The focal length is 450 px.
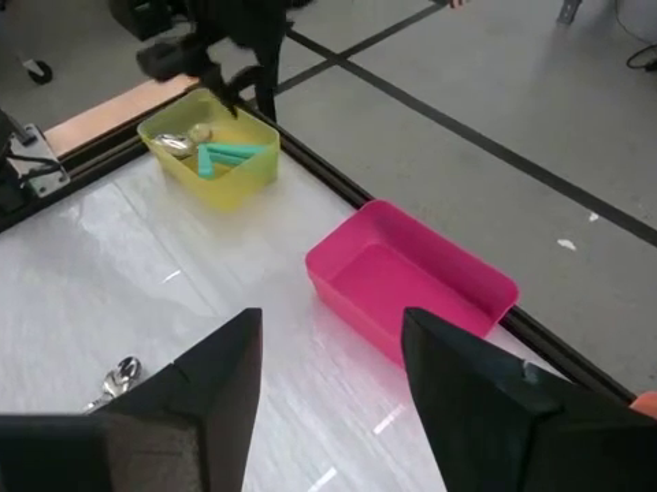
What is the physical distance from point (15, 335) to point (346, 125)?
1758 mm

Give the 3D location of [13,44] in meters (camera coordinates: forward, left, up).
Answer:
(2.696, 2.064, 1.325)

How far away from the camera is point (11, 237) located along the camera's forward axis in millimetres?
582

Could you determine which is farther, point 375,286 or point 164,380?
point 375,286

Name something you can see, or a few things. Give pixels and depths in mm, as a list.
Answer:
- silver spoon bowl [178,141]: 636 mm

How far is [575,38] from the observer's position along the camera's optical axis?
239.2 cm

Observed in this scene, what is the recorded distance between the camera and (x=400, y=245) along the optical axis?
533 mm

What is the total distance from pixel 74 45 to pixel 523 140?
2647 millimetres

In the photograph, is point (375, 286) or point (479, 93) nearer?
point (375, 286)

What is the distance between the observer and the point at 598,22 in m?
2.477

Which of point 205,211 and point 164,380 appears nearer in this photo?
point 164,380

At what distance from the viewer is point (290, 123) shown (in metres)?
2.076

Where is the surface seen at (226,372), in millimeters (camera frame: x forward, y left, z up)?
(70, 16, -20)

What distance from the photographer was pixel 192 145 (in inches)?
25.32

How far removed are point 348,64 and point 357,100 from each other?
32.2 cm

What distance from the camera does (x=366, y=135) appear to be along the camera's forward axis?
6.567ft

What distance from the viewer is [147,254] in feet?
1.834

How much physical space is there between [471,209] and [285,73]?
1255 mm
